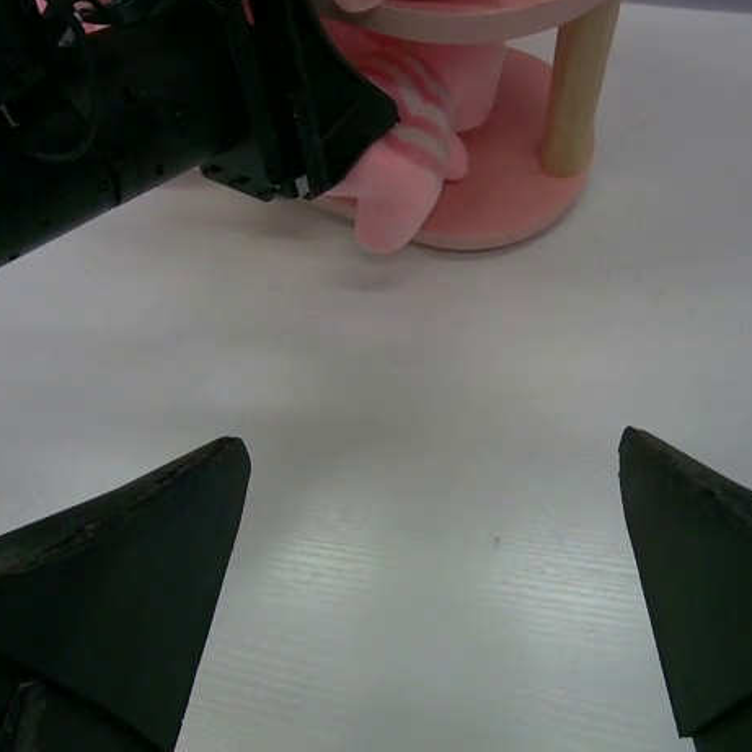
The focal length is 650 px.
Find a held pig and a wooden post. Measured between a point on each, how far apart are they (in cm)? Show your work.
Held pig: pixel (403, 172), depth ≈ 37.0 cm
Wooden post: pixel (579, 84), depth ≈ 36.4 cm
Offset across the image ≈ 11.2 cm
Depth offset = 37.0 - 36.4 = 0.6 cm
Distance = √(offset across the image² + depth offset²) = √(11.2² + 0.6²) = 11.2 cm
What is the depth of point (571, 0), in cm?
28.0
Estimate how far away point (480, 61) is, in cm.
37.9
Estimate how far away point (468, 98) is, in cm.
39.1
